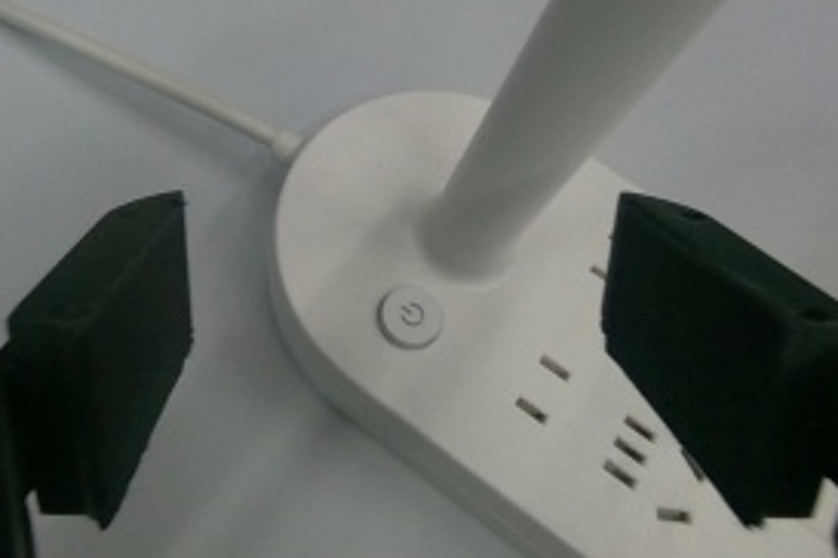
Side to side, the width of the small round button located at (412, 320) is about 0.6 inches.
